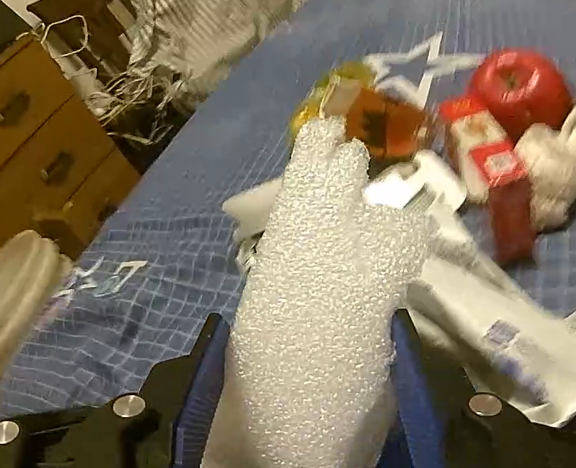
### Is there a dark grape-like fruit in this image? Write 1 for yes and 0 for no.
0

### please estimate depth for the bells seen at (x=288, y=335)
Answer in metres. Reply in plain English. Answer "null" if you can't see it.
null

### Find a small orange carton. Give the pixel, then the depth in metres. Answer "null" if you can't see it.
(x=386, y=120), 0.274m

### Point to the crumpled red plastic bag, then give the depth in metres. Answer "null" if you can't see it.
null

